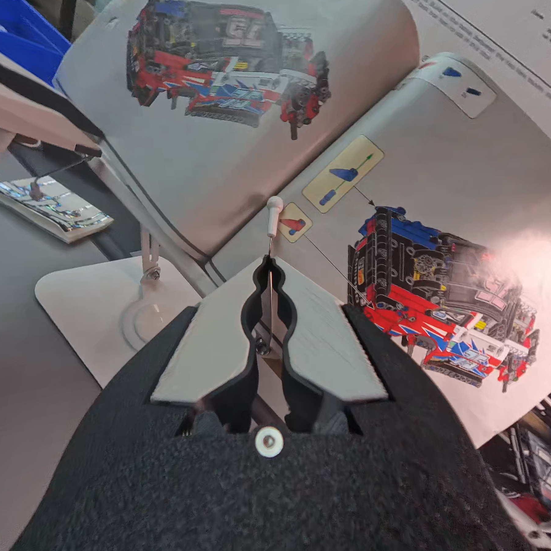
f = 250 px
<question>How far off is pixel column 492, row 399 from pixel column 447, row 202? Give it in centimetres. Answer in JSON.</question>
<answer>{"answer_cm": 13.3}</answer>
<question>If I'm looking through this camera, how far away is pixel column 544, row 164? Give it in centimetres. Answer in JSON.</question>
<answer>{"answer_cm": 14.3}</answer>
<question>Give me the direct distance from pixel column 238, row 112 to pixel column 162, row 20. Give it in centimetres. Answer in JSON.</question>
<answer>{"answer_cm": 10.7}</answer>
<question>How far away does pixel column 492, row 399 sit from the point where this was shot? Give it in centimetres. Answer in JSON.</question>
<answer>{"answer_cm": 16.2}</answer>
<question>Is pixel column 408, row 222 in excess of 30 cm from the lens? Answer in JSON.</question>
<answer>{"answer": false}</answer>
